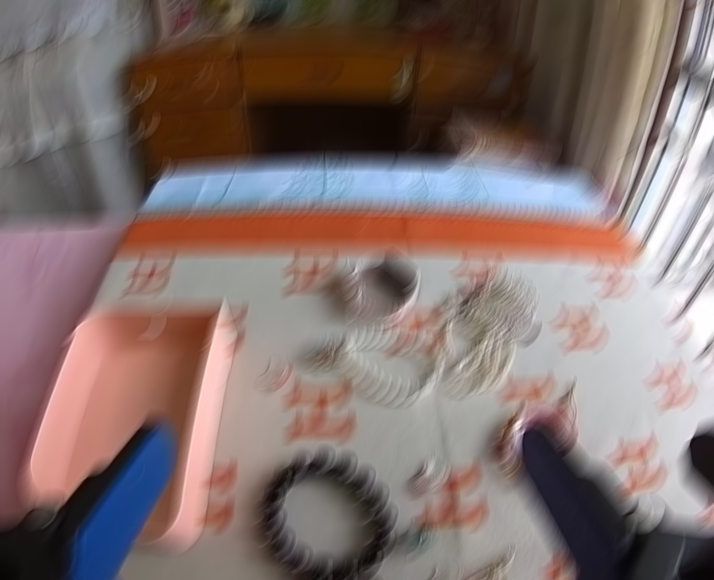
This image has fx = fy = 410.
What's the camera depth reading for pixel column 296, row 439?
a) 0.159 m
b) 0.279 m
b) 0.279 m

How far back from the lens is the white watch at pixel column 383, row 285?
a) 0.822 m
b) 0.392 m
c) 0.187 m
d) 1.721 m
b) 0.392 m

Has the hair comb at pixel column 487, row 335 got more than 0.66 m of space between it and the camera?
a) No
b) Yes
a) No

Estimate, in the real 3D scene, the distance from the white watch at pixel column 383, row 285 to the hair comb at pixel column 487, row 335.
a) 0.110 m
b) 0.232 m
a) 0.110 m

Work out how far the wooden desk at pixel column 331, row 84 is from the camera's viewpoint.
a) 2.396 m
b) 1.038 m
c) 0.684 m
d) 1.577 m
b) 1.038 m

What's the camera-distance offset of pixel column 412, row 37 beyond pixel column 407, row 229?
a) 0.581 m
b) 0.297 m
a) 0.581 m

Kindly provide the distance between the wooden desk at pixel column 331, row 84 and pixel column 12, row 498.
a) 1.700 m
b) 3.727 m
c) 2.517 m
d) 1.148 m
d) 1.148 m

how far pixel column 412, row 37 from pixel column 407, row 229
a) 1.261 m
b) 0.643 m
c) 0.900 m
c) 0.900 m

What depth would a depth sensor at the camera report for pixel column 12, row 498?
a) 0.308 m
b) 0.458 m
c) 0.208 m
a) 0.308 m

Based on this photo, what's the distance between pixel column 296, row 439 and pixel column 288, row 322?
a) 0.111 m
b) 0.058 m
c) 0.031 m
a) 0.111 m

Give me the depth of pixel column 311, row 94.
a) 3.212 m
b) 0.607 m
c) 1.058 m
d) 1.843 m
c) 1.058 m

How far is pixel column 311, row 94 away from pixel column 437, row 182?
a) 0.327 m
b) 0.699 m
b) 0.699 m

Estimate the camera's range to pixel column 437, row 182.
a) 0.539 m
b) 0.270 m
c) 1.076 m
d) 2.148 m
a) 0.539 m

